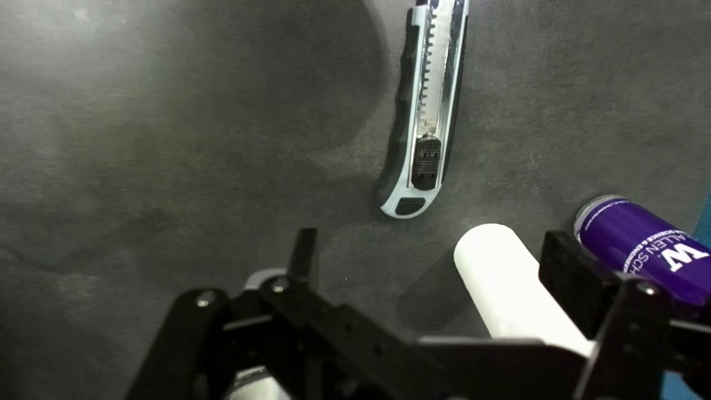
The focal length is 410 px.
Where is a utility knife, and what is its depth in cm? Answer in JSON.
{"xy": [433, 53], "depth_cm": 24.2}
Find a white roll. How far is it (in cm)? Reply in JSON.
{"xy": [522, 313], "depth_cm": 23.3}
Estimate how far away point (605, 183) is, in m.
0.307
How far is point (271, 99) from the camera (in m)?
0.260
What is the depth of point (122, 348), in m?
0.335
